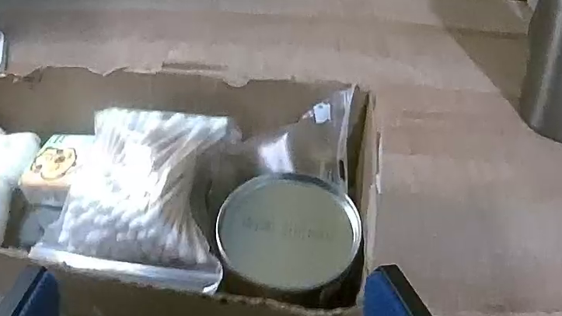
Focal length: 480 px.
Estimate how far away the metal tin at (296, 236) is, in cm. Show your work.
True size ≈ 5.4 cm
Opposite edges: (216, 223), (359, 248)
Apparent size = √((359 − 216)² + (248 − 223)²) = 145 px
Depth = focal length × true size / apparent size = 480 × 5.4 / 145 = 17.9 cm
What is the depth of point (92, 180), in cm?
20.0
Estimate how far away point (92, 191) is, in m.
0.196
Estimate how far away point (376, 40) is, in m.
0.378
